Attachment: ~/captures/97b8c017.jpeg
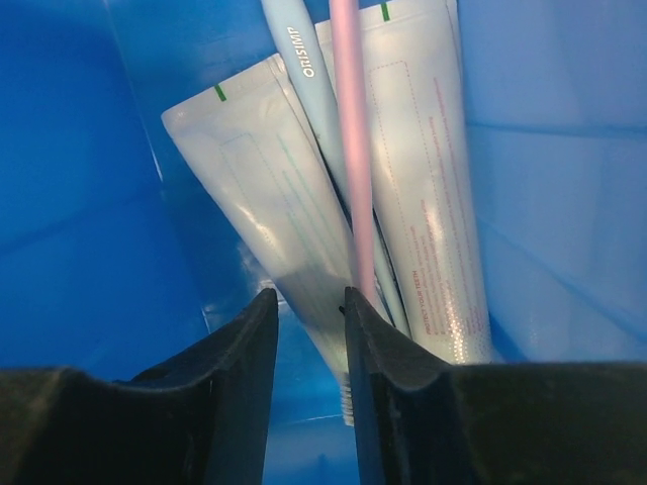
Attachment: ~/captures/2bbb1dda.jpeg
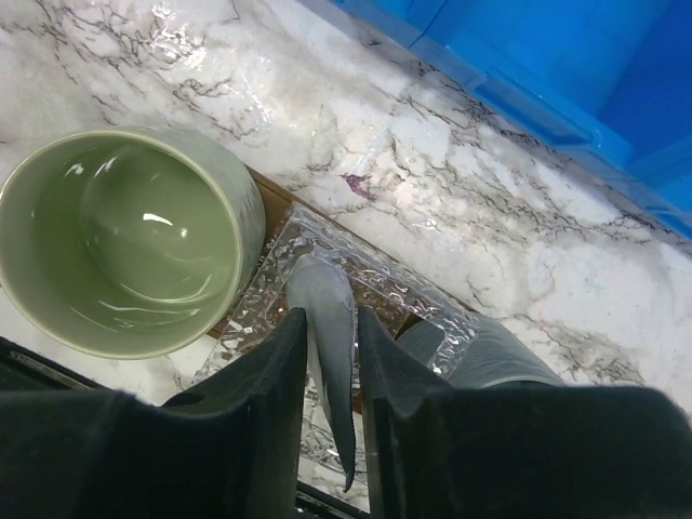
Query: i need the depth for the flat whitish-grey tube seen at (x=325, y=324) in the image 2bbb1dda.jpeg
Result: 12.7 centimeters.
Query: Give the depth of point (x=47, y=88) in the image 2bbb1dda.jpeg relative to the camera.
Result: The camera is 24.5 centimeters from point (x=47, y=88) in the image 2bbb1dda.jpeg.
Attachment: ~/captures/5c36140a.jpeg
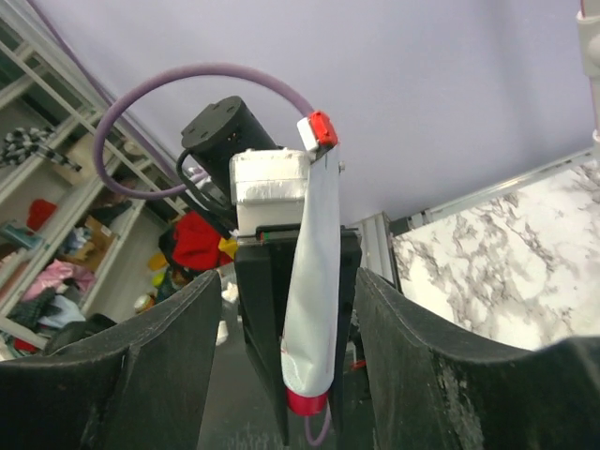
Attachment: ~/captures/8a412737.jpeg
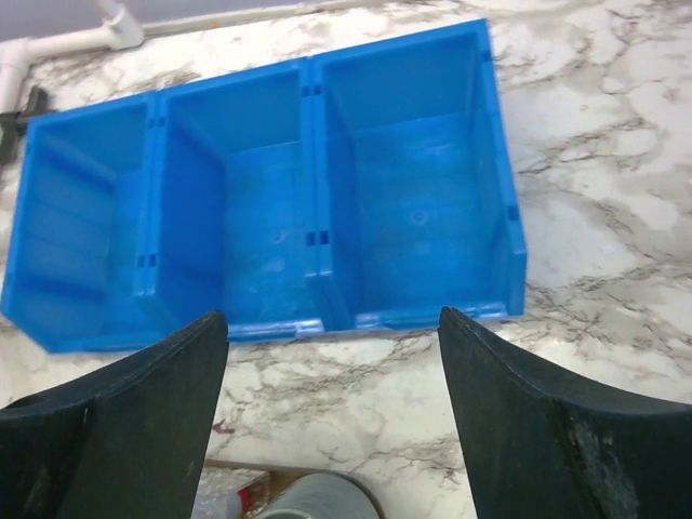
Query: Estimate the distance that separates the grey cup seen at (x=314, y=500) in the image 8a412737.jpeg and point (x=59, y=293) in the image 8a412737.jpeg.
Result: Best guess: 33.3 centimeters.
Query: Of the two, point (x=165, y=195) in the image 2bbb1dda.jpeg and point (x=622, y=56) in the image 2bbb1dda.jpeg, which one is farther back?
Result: Point (x=622, y=56) in the image 2bbb1dda.jpeg lies farther out.
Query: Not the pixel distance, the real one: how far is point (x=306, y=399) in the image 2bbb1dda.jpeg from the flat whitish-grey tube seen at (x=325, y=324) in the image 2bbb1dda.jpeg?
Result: They're about 7.8 centimeters apart.
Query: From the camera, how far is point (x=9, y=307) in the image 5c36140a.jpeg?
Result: Close to 166.5 centimeters.
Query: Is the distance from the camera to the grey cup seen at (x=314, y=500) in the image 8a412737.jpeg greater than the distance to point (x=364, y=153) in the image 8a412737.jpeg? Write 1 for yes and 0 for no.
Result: 0
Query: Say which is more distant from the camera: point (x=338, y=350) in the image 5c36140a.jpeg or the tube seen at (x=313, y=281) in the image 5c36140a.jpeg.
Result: Point (x=338, y=350) in the image 5c36140a.jpeg, it's more distant.
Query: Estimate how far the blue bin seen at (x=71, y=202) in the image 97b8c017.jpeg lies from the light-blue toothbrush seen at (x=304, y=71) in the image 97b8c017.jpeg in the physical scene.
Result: That's roughly 8.2 centimeters.
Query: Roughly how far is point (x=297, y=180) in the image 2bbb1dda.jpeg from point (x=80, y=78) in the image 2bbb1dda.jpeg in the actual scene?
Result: Estimated: 13.9 centimeters.
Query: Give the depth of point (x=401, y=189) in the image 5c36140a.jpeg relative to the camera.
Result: It's 76.3 centimeters away.
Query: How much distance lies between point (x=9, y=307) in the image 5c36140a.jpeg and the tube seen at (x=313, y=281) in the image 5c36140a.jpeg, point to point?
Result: About 203.3 centimeters apart.
